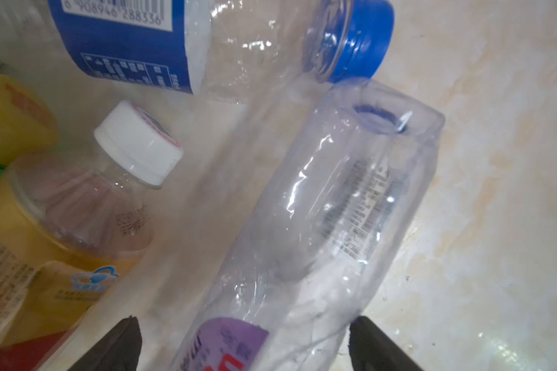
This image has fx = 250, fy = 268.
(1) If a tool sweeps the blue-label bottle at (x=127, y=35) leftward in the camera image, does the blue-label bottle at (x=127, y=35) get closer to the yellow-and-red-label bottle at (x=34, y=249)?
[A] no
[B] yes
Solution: B
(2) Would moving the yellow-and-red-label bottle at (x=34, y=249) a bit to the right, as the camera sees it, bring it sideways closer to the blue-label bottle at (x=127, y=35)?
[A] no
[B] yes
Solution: B
